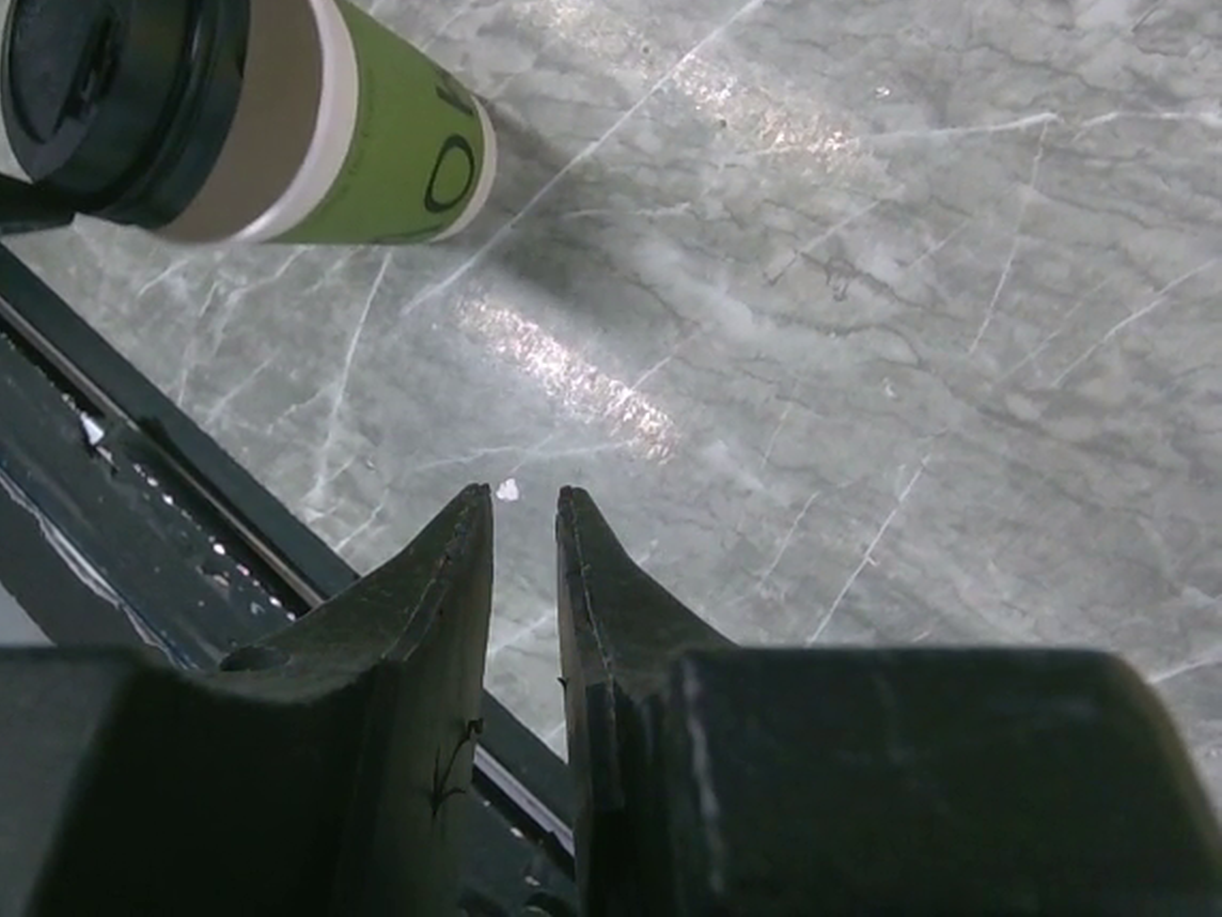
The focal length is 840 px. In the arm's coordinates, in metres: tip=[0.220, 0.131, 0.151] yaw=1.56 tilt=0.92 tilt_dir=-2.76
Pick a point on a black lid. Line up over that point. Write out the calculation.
Black lid: pixel (127, 18)
Going straight down, the gripper lands at: (737, 438)
Offset right in the picture ~ -0.104 m
Offset up in the picture ~ 0.104 m
Picture right, in the arm's axes = (cos(yaw), sin(yaw)) = (cos(1.56), sin(1.56)) = (0.011, 1.000)
Picture up, in the arm's axes = (-sin(yaw), cos(yaw)) = (-1.000, 0.011)
Move = offset right * picture right + offset up * picture up = -0.104 * (0.011, 1.000) + 0.104 * (-1.000, 0.011) = (-0.105, -0.103) m
Target = tip + move = (0.220, 0.131) + (-0.105, -0.103) = (0.115, 0.028) m
Length of the move = sqrt((-0.105)**2 + (-0.103)**2) = 0.147 m
Lined up already (within 0.02 m)? 0.147 >= 0.02, so no
